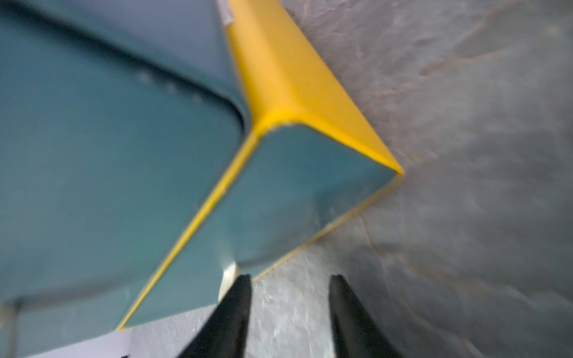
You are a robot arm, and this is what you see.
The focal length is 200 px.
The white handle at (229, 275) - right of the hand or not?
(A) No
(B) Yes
A
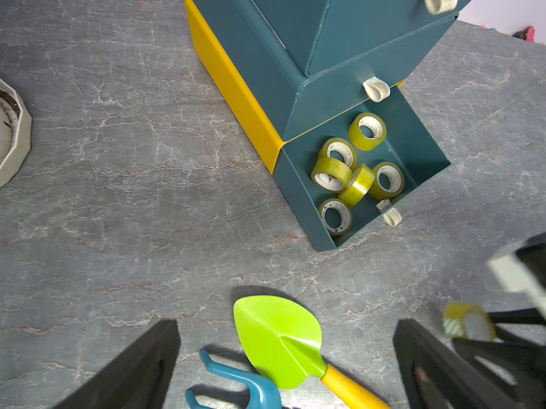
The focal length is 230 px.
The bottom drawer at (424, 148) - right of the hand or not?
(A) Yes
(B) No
A
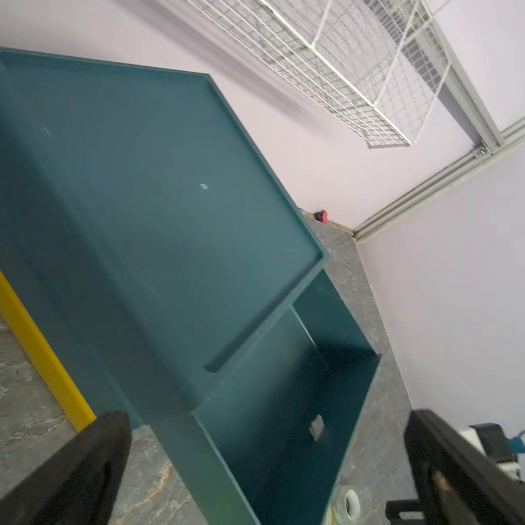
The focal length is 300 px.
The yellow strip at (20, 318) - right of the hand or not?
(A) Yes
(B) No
B
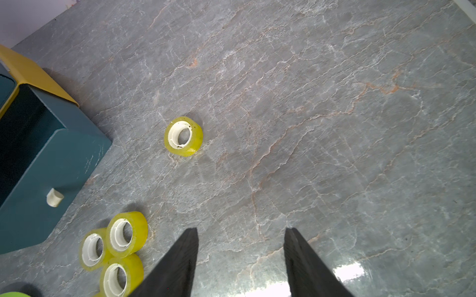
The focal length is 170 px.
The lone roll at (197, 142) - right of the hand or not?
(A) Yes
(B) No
B
